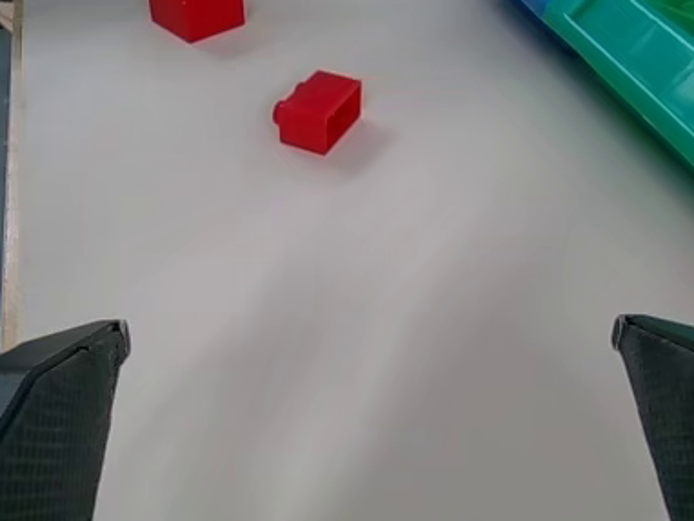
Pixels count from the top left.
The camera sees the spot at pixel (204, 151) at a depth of 0.26m.
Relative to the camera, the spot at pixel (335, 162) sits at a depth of 0.26m.
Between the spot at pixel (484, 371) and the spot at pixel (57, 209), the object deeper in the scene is the spot at pixel (57, 209).
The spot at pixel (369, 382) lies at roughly 0.18m from the camera.
